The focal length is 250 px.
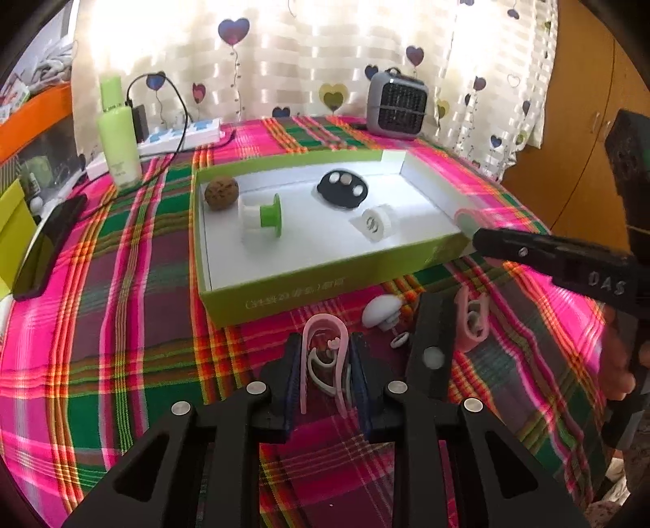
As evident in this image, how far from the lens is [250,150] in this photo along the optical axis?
313 millimetres

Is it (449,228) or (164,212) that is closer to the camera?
(164,212)

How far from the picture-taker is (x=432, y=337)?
126mm

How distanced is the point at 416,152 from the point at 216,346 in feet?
1.389

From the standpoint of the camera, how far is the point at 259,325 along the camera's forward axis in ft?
0.470

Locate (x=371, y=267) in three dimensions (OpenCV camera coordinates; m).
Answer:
(0.029, -0.005, 0.154)

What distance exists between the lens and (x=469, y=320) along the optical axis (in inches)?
5.90

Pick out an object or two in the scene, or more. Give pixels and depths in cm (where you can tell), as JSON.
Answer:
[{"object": "green-walled box", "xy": [284, 299], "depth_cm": 14.0}, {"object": "pink clip", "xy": [324, 358]}, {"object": "green-and-white spool", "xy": [263, 216], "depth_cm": 17.3}, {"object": "white roll", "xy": [376, 222], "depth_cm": 19.0}, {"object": "black disc", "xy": [342, 188], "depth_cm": 22.2}, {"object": "walnut", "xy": [220, 192], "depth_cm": 19.5}]

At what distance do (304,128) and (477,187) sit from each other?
317 millimetres

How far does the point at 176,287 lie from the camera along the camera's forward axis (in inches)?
6.01

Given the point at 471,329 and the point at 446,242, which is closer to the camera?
the point at 471,329

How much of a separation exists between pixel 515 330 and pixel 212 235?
0.260 m

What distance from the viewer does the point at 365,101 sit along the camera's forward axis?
1.639 feet

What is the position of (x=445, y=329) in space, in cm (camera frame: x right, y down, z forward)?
(6.9, 3.1, 12.9)

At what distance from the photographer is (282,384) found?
0.268ft

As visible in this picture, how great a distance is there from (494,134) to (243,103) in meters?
0.840

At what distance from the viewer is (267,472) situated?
9.0cm

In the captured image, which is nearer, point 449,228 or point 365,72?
point 449,228
